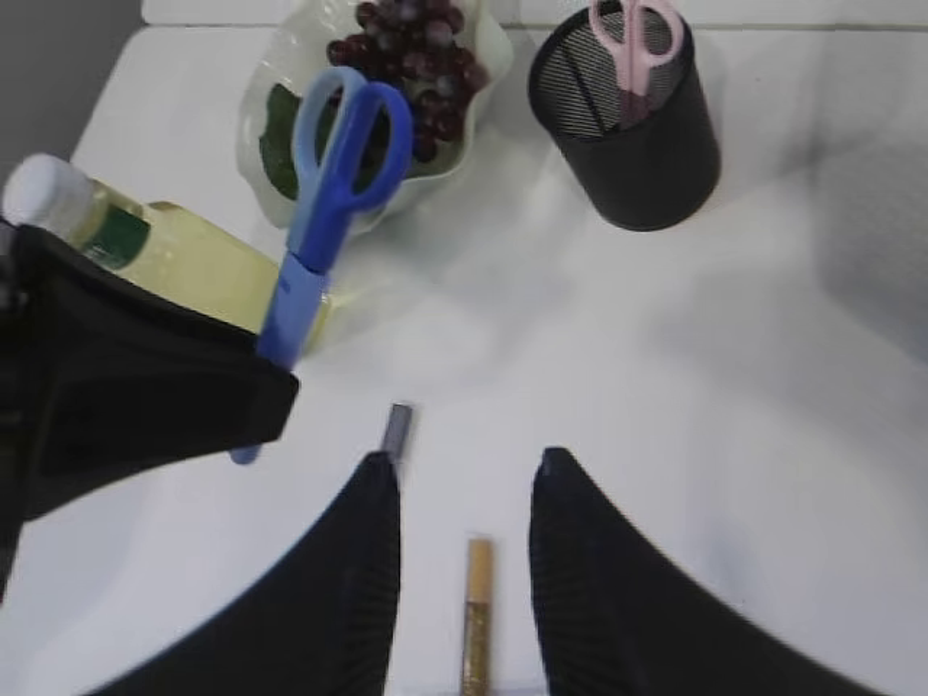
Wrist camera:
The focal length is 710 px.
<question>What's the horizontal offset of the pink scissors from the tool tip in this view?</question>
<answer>9.4 cm to the right</answer>
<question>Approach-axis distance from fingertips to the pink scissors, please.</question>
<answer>roughly 28.2 cm</answer>
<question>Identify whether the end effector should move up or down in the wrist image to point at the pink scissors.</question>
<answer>up</answer>
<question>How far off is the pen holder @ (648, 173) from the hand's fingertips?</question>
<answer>roughly 28.2 cm</answer>
